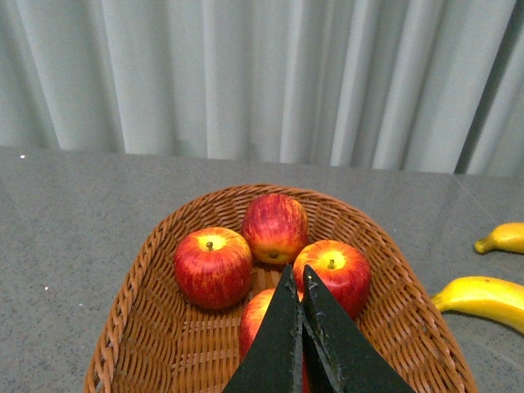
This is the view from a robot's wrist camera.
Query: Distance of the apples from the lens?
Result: 10.6 inches
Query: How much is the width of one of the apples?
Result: 2.6 inches
